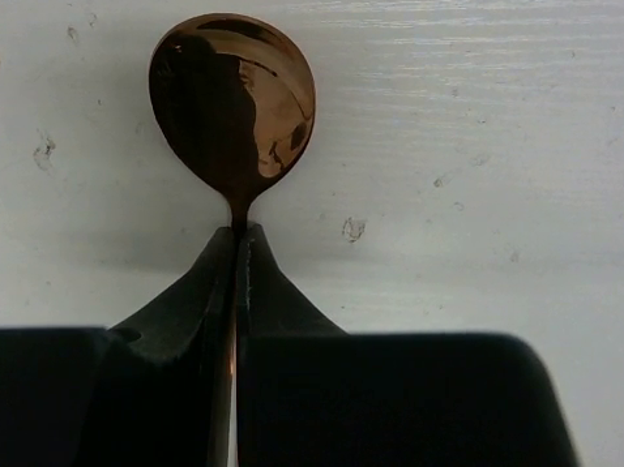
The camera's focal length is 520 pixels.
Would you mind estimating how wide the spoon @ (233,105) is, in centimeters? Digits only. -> 4.0
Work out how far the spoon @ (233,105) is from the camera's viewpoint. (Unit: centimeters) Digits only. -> 12.3
